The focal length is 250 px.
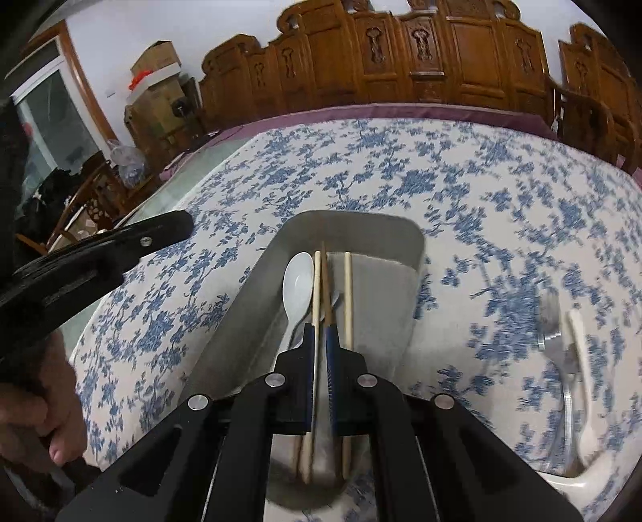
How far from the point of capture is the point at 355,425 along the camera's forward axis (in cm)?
6.5

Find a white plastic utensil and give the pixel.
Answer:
[579,345]

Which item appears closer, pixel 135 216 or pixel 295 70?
pixel 135 216

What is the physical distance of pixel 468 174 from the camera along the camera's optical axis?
0.279m

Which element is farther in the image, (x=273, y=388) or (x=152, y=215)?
(x=152, y=215)

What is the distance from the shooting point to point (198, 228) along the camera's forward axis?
37.6cm

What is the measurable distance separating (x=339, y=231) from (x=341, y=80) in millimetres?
1153

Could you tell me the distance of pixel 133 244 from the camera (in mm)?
98

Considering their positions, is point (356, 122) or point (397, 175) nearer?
point (397, 175)

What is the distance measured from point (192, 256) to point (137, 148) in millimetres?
1688

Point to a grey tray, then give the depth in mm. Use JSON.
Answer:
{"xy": [361, 225], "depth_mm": 206}

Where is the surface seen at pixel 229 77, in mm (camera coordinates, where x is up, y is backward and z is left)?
(1265, -1166, 586)

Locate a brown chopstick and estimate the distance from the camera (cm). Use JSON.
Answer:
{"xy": [326, 277], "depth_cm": 21.5}

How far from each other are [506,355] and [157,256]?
19.11 inches

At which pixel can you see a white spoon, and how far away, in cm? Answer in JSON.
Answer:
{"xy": [299, 283], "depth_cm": 21.7}

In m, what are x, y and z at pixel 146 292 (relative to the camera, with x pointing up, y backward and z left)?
(-0.032, -0.311, 0.265)

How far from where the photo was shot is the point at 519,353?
13.6cm

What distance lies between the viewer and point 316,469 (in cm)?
13.1

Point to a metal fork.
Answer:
(551, 333)

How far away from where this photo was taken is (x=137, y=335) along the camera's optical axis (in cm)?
26.1

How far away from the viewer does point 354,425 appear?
0.065 m

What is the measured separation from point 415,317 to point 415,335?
1.5 cm
